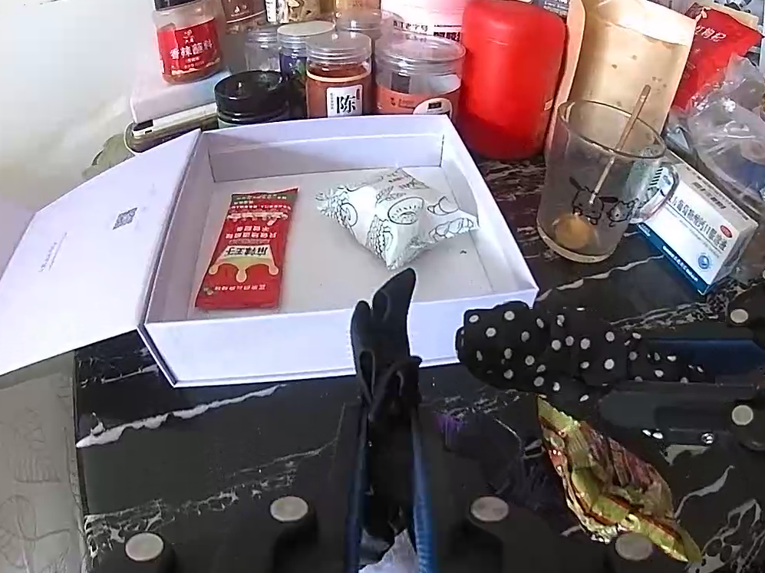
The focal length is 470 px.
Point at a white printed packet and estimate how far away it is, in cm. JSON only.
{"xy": [399, 215], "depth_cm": 32.0}
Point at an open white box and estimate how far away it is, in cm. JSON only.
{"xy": [318, 347], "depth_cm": 26.8}
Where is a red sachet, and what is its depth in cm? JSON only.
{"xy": [247, 251], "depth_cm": 34.4}
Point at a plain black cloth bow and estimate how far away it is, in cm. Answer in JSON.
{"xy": [509, 462], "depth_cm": 25.2}
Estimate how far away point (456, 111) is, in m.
0.443
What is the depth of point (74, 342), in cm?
23.7
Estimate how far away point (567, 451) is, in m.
0.198
